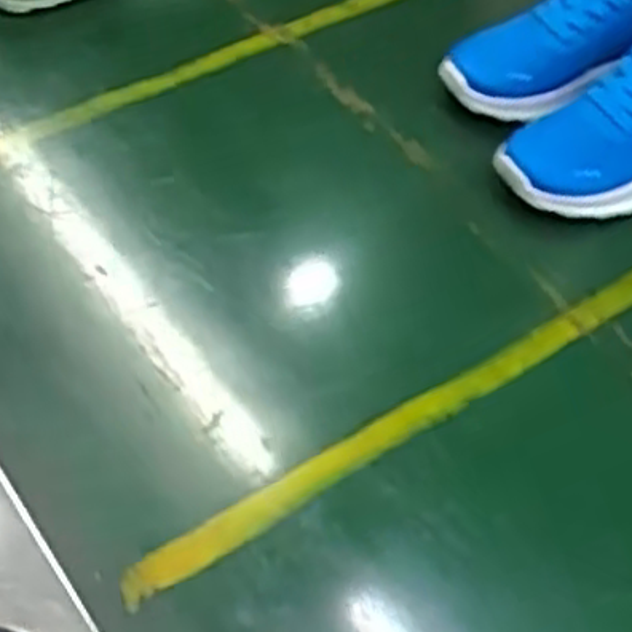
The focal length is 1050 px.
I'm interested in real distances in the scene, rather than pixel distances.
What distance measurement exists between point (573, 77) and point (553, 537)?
36.1 centimetres

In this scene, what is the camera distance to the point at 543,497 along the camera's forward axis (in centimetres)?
60.6

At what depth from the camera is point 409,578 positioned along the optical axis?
1.913 ft

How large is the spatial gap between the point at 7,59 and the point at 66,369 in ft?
1.39

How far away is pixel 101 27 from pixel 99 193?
0.758 ft

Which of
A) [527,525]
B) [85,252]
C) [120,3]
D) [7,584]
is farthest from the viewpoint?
[120,3]

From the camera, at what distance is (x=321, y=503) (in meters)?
0.60

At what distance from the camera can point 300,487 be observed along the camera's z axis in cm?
61.8

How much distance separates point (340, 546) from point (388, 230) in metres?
0.23

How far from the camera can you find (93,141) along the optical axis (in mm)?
754

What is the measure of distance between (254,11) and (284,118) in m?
0.16

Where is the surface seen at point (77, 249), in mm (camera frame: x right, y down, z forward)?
(-161, -45, 699)

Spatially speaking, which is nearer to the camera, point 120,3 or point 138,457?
point 138,457

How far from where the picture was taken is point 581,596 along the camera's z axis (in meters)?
0.58

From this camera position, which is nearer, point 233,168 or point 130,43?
point 233,168

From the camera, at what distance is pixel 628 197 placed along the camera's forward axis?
2.447ft

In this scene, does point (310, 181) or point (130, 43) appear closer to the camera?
point (310, 181)

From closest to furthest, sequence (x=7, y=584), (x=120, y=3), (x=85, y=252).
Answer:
(x=7, y=584) < (x=85, y=252) < (x=120, y=3)

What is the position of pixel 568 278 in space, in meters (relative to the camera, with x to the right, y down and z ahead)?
(0.181, -0.027, 0.763)

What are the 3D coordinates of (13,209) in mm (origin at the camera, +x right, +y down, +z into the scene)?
(-212, -74, 720)

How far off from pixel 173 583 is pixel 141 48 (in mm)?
511

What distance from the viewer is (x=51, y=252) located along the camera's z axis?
69.6 cm

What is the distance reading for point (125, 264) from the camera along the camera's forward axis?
2.296 ft
